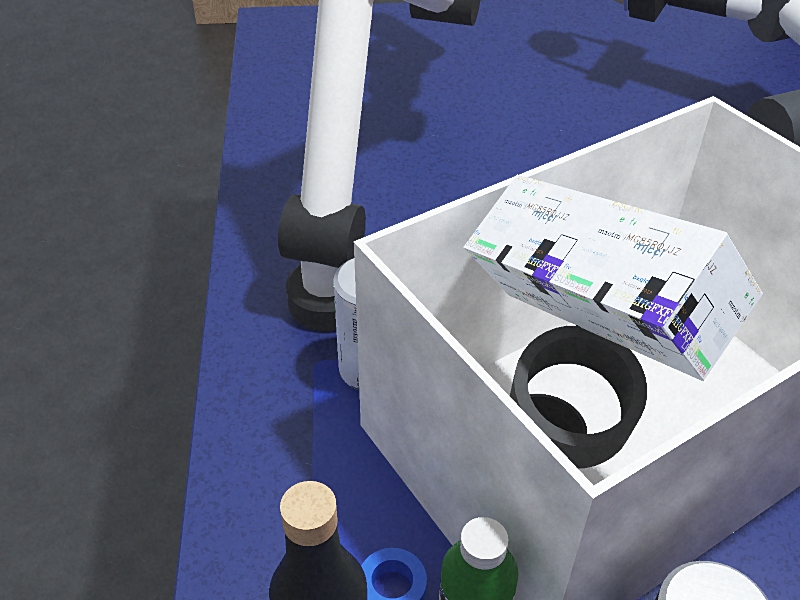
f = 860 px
**What distance separates the bottle at (479, 564) from the camera? Measure in meters.**
About 0.546 metres.

**Tell me the distance from the viewpoint to the box at (618, 272). Measure in meters.**
About 0.559 metres.

**Compare the spot at (490, 345) with the spot at (124, 262): which one is closer to the camera?**
The spot at (490, 345).

**What's the additional depth of the spot at (239, 27) compared with the spot at (613, 275)? Measure in meters.**
About 0.778 metres.

**depth from camera for the spot at (357, 399)
Measure in meters.**
About 0.810 metres.

